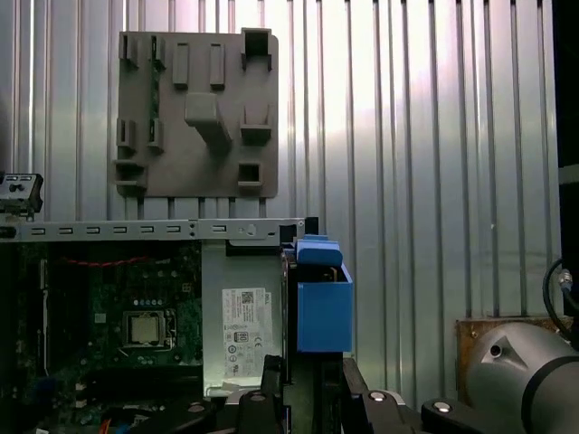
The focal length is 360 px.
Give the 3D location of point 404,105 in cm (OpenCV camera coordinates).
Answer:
(15.8, -16.0, 49.0)

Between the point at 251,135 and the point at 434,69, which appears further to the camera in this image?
the point at 434,69

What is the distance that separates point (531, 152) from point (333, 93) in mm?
291

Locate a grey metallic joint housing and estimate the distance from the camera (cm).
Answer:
[515,375], 40.5 cm

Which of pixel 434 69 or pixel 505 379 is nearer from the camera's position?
pixel 505 379

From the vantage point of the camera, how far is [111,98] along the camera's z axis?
46.4 centimetres

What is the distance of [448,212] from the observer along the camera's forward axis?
488 mm

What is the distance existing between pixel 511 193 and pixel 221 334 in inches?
17.10

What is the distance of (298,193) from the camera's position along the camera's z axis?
0.477 meters

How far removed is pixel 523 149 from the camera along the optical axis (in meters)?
0.498

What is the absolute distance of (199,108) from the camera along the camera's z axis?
329mm

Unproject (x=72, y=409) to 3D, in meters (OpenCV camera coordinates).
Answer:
(-0.264, 0.228, 0.429)

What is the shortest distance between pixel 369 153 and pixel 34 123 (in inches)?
17.33

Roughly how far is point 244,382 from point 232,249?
0.116 metres

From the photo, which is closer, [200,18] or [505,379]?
[505,379]

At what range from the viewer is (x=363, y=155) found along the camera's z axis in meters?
0.484

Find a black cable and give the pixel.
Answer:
(546, 291)

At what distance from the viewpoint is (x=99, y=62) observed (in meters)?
0.466

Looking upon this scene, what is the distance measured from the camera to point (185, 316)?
444 mm
